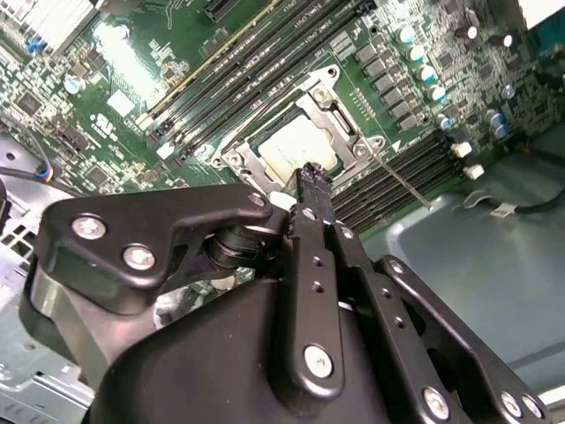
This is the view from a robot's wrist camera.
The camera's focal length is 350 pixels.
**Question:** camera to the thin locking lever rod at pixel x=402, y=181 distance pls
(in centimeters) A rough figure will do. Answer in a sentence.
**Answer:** The camera is separated from the thin locking lever rod at pixel x=402, y=181 by 24 cm.

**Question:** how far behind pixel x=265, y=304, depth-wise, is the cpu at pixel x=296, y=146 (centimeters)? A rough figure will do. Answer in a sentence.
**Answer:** The distance from the camera to the cpu at pixel x=296, y=146 minus the distance to pixel x=265, y=304 comes out to 15 cm.

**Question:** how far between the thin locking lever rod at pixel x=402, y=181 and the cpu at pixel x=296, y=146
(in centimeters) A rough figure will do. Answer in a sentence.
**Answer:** The thin locking lever rod at pixel x=402, y=181 and the cpu at pixel x=296, y=146 are 8 cm apart.

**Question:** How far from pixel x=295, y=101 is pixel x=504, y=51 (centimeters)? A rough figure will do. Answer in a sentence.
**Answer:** A straight line from pixel x=504, y=51 to pixel x=295, y=101 would be 13 cm long.

